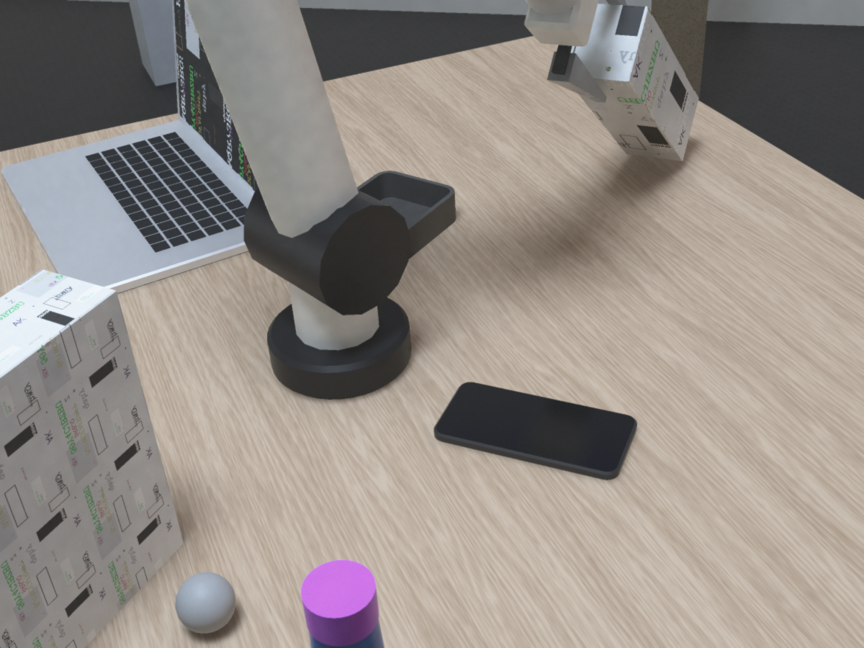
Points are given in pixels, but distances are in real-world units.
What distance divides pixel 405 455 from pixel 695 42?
234.0cm

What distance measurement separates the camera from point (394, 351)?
0.898 m

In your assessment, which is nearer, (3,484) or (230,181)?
(3,484)

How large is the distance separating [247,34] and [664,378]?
43.4cm

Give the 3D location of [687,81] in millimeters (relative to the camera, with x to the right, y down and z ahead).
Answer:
(270, -257, 1147)

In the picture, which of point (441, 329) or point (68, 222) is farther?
point (68, 222)

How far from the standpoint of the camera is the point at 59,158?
128.0 centimetres

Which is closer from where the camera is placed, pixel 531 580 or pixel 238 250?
pixel 531 580

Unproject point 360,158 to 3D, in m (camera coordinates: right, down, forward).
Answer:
(-0.083, -0.193, 1.264)

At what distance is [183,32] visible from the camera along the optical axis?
126.1 centimetres

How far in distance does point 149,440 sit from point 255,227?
22.2cm

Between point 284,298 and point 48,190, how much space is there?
0.365 metres

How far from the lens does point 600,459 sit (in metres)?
0.811

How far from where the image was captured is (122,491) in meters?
0.700

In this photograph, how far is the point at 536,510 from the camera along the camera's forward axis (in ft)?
2.569

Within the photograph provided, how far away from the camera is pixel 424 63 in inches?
58.63

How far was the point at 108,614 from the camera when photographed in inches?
28.24
